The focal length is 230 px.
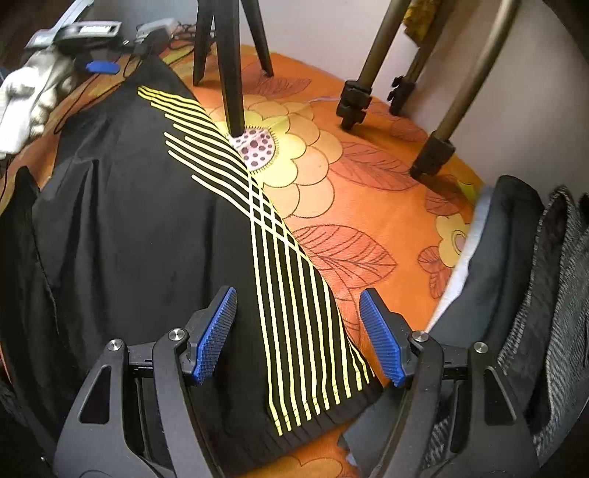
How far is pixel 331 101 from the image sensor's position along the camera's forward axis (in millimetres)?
217

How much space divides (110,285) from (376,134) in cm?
26.1

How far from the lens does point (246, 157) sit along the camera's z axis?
17.4 cm

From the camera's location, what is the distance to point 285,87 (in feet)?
0.726

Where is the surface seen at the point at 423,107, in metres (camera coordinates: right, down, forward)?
(0.144, -0.142, 0.199)

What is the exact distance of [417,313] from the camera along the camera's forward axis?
0.137 metres

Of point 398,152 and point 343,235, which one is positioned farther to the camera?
point 398,152

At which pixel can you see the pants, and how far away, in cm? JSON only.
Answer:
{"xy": [140, 228], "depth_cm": 13.3}

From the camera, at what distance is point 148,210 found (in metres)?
0.140

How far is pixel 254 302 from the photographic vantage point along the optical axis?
0.125 m

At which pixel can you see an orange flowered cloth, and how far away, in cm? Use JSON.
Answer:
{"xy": [368, 228], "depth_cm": 15.9}

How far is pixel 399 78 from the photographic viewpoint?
18.1cm

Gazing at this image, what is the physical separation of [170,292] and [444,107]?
298 mm

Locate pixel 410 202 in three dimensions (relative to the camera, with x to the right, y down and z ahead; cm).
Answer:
(9.6, -2.6, 17.3)

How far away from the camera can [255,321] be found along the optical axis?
0.396 feet

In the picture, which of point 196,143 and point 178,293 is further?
point 196,143

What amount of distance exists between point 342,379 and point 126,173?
0.225 meters

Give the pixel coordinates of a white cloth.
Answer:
(30, 99)

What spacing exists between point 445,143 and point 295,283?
0.153 m

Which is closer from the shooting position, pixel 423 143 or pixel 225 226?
pixel 225 226
